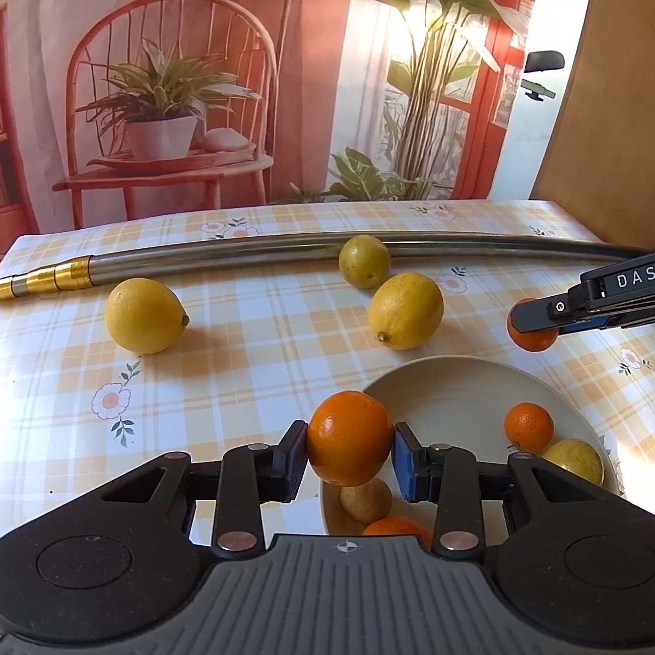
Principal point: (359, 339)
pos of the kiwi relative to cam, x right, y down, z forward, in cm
[1.0, 8.3, 18.1]

